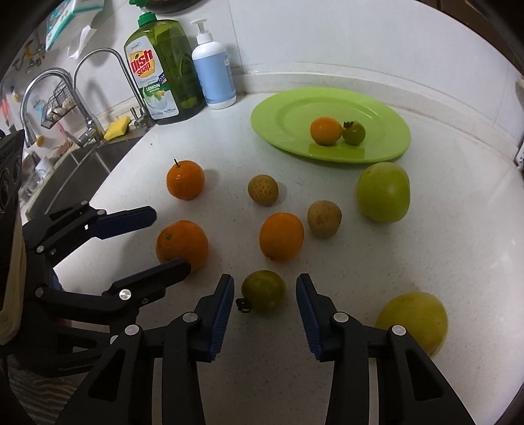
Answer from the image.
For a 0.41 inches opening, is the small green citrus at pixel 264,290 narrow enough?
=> No
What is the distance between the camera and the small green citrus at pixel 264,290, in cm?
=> 11.6 centimeters
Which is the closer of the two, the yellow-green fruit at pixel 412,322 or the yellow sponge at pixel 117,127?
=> The yellow-green fruit
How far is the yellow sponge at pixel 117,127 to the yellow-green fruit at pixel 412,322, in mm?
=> 673 millimeters
